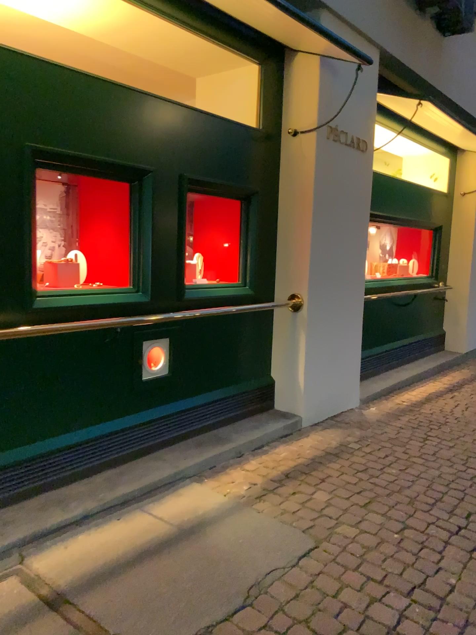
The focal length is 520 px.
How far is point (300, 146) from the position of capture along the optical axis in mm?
3924

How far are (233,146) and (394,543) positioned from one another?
266 centimetres

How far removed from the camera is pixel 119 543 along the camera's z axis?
7.67ft

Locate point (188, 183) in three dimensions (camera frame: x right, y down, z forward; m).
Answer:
(-0.31, -0.82, 3.36)

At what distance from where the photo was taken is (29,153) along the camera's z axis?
2.47 m

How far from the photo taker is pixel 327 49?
3.22 meters

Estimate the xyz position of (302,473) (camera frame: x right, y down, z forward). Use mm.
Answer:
(403, 1005, 3207)

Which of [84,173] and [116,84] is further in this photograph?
[116,84]

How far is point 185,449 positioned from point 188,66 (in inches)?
109

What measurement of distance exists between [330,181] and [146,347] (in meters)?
2.09

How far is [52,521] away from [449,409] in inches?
145

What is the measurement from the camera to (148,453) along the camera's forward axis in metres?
3.18

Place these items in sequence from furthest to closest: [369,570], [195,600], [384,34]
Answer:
[384,34]
[369,570]
[195,600]

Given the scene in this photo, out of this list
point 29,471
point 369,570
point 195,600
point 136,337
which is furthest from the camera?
point 136,337

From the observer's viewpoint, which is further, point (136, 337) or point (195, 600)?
point (136, 337)

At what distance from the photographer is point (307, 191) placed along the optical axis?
12.9 ft

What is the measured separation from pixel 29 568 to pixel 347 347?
10.6 feet

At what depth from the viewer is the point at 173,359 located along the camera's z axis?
3.39 m

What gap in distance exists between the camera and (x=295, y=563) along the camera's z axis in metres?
2.28

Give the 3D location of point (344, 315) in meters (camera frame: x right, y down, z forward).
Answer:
(0.95, 0.04, 4.57)

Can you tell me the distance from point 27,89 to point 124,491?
205 centimetres

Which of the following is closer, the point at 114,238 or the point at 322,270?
the point at 114,238

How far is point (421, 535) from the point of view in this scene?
2.61 meters
